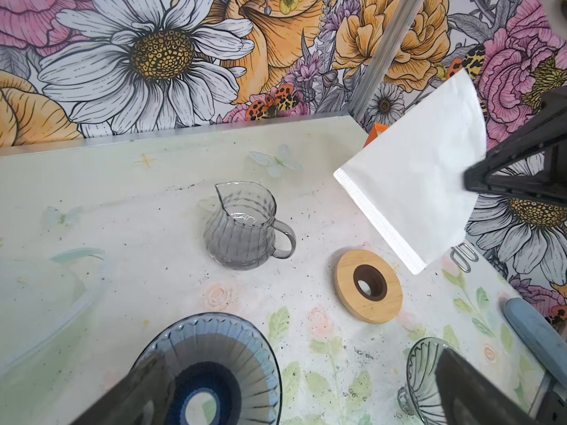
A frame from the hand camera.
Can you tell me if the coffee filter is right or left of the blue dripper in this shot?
Right
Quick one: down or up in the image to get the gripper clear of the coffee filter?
Down
